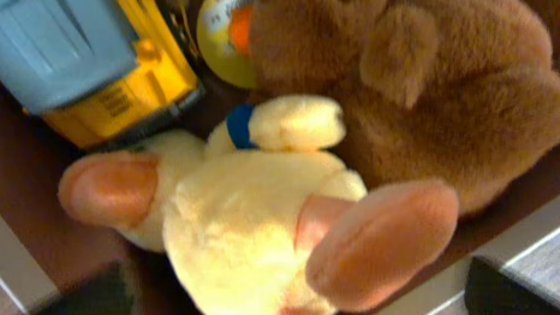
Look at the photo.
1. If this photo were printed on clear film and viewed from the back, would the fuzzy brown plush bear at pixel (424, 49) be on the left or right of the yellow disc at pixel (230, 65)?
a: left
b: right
a
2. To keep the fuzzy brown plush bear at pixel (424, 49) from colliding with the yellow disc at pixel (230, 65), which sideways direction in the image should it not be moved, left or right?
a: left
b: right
a
